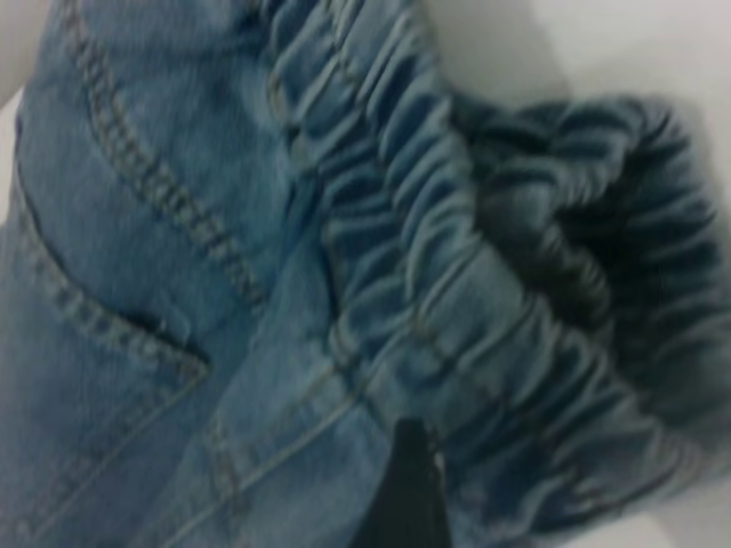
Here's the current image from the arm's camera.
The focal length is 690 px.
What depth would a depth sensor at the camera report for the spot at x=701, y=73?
150mm
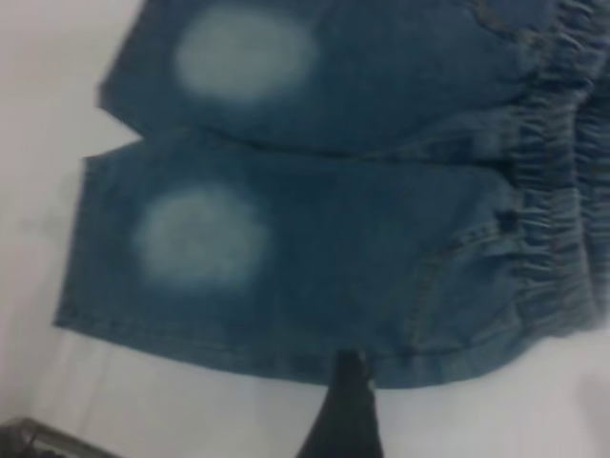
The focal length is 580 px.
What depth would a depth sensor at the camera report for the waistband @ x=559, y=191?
406mm
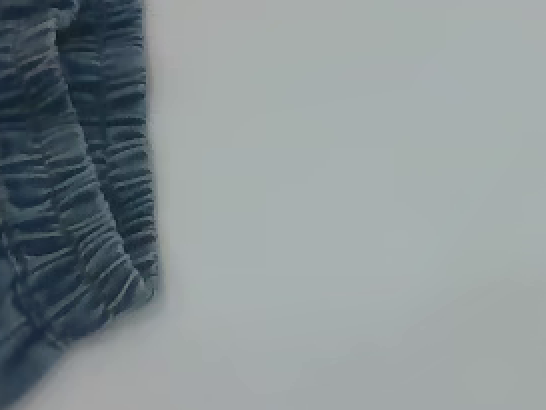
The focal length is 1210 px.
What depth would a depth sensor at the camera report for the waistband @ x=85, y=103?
555mm
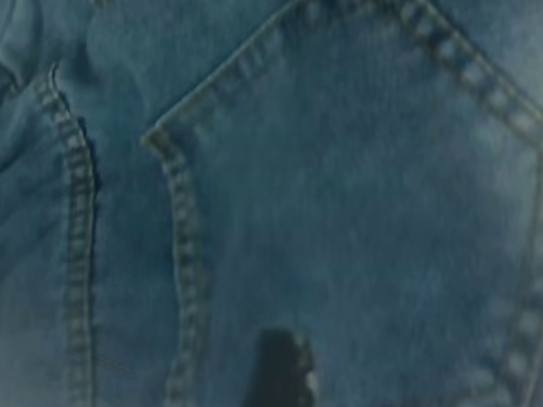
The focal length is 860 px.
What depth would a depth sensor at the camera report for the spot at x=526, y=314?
243mm
